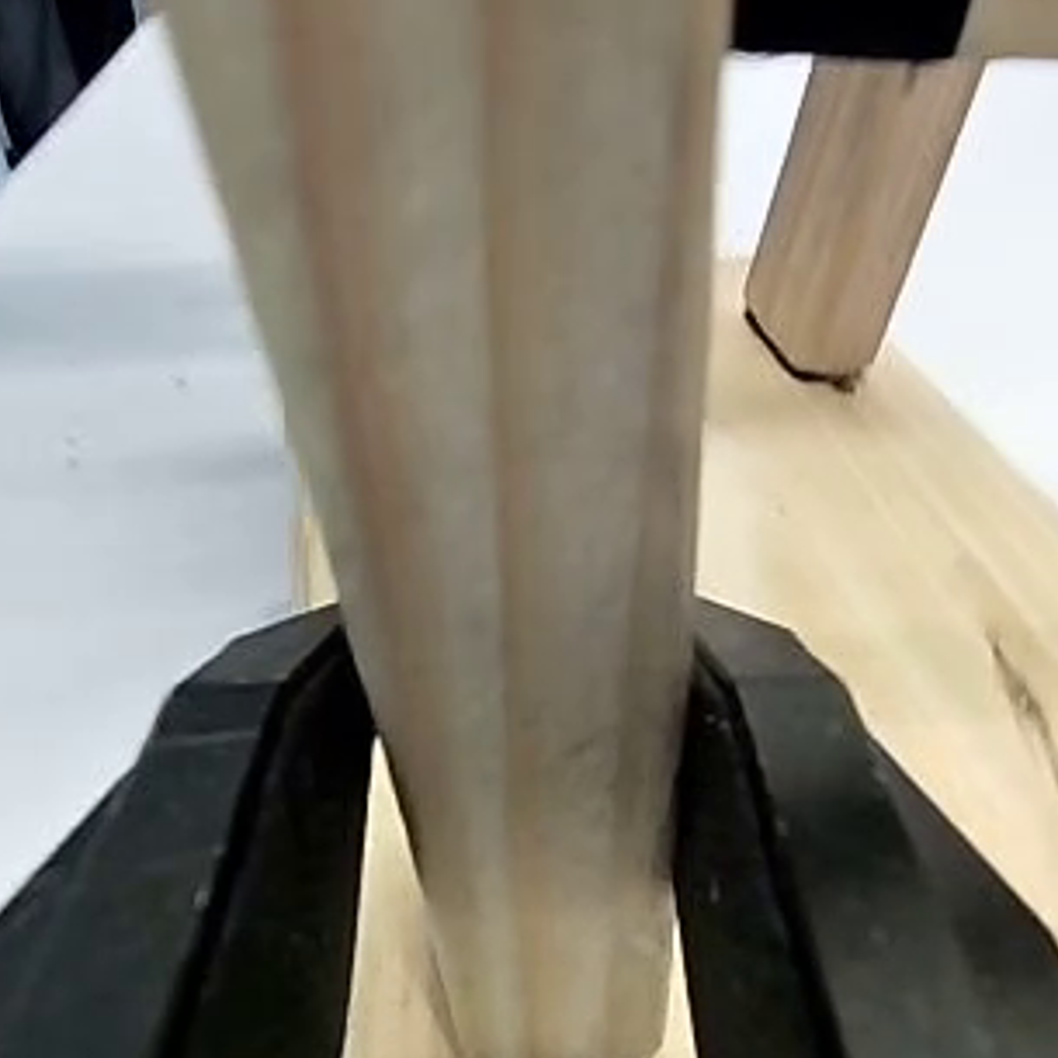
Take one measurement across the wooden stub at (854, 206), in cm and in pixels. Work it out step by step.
True size ≈ 3.7 cm
Edges: (780, 180), (920, 230)
Apparent size = √((920 - 780)² + (230 - 180)²) = 149 px
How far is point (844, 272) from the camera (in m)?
0.253
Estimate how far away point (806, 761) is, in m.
0.067
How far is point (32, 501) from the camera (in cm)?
26.7
